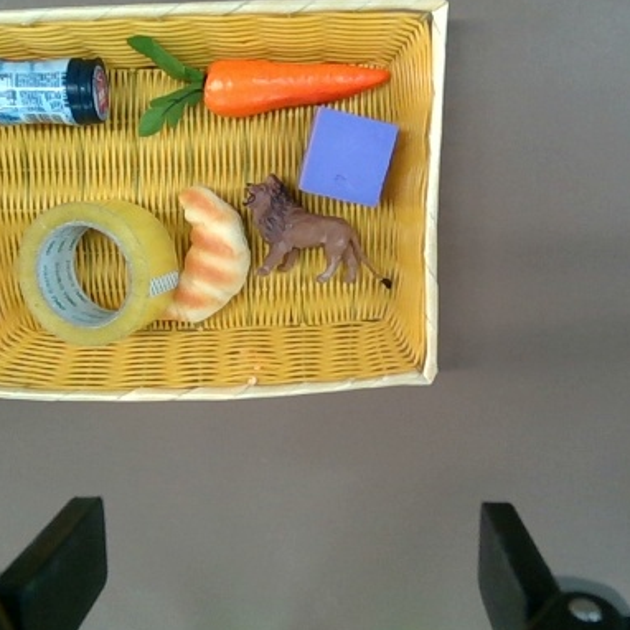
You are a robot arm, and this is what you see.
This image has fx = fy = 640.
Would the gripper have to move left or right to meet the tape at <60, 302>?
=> left
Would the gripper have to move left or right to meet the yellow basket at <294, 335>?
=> left
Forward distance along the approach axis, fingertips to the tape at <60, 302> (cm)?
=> 34.1 centimetres
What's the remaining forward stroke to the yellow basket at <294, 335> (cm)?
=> 38.6 centimetres
